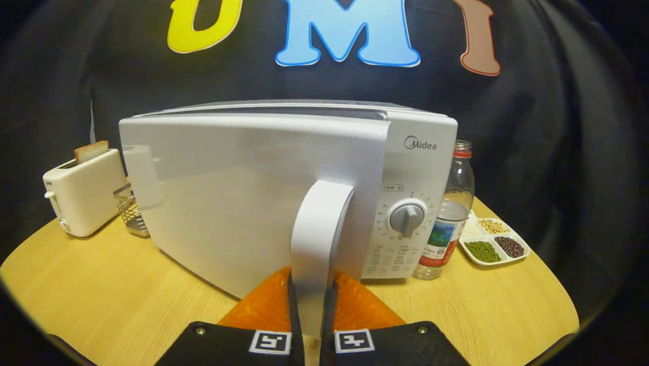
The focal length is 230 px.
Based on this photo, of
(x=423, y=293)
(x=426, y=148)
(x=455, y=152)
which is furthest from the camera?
(x=423, y=293)

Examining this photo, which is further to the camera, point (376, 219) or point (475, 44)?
point (475, 44)

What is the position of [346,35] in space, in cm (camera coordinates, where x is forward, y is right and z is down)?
(44.5, 5.8, -39.6)

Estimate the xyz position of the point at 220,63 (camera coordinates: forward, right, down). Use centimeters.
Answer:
(51.1, -27.7, -37.3)

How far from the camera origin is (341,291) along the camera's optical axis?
11.3 centimetres

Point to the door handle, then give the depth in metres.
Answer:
(317, 233), 0.106 metres

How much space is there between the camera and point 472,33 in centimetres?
37.8

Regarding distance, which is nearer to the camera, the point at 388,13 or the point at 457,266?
the point at 457,266

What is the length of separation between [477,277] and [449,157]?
24.6 cm

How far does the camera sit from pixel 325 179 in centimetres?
11.8

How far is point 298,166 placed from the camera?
119mm

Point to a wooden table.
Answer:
[92,297]

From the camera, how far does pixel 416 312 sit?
23.5 cm

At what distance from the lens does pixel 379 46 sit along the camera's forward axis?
44.5 cm

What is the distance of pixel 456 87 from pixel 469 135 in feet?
0.466

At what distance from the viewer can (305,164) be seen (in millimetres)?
117

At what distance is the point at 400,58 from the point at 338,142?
0.492 m

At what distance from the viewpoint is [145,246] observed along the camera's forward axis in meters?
0.314

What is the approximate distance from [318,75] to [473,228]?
51.0cm
